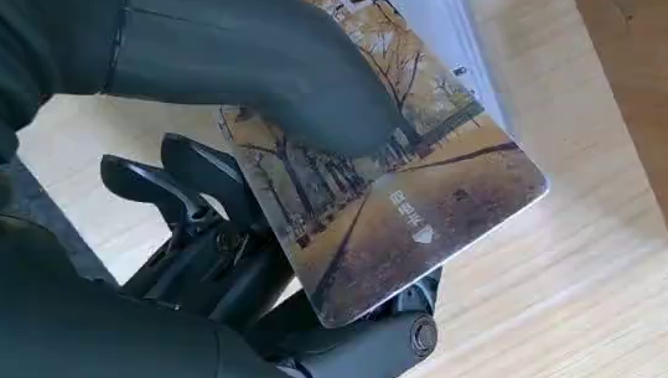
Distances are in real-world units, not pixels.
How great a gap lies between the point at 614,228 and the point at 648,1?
0.10m

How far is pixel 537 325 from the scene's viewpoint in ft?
0.78

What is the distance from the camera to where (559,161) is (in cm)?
22.2

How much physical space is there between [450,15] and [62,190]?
0.568 ft

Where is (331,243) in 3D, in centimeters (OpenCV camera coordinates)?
(0.0, 1.3, 12.6)

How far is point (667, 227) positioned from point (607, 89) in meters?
0.07

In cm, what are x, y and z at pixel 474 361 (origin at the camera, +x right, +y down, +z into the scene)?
(6.6, 8.1, 24.2)

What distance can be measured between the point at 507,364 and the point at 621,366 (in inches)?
2.39

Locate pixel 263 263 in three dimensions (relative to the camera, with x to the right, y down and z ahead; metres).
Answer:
(-0.018, 0.019, 0.138)

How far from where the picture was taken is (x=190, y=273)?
5.53 inches

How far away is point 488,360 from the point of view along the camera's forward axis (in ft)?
0.80

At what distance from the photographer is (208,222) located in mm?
148

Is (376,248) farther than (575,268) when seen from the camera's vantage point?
No

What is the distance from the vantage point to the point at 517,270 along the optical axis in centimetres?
23.1

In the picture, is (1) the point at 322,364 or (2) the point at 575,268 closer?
(1) the point at 322,364

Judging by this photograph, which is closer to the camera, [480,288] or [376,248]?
[376,248]

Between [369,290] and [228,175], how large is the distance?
0.05m

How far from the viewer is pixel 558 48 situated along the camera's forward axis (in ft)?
0.71

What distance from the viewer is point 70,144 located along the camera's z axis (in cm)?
22.6

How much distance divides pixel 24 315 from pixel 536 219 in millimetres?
201

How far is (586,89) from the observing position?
220mm
